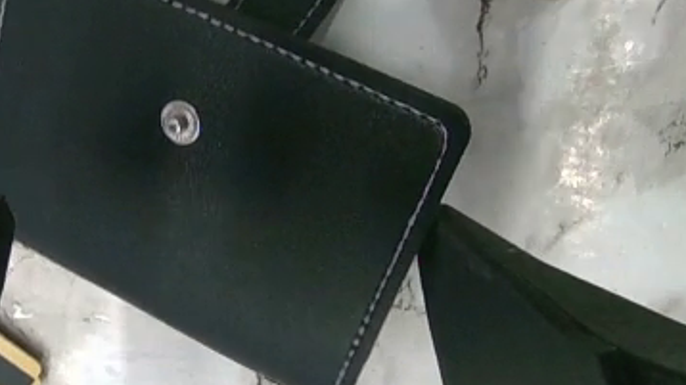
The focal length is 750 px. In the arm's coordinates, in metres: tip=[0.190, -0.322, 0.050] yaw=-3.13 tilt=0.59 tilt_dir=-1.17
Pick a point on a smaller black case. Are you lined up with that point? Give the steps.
Smaller black case: at (265, 238)
Spot straight below the gripper: (221, 200)
Error right in the image ≈ 0.010 m
Error up in the image ≈ -0.007 m
Image right, in the arm's axes = (cos(yaw), sin(yaw)) = (cos(-3.13), sin(-3.13)) = (-1.000, -0.012)
Image up, in the arm's axes = (-sin(yaw), cos(yaw)) = (0.012, -1.000)
Move = error right × image right + error up × image up = 0.010 × (-1.000, -0.012) + (-0.007) × (0.012, -1.000) = (-0.010, 0.007) m
New position = tip + move = (0.190, -0.322) + (-0.010, 0.007) = (0.180, -0.315) m
Length of the move = √((-0.010)² + 0.007²) = 0.012 m
Lined up (within 0.02 m)? 0.012 < 0.02, so yes
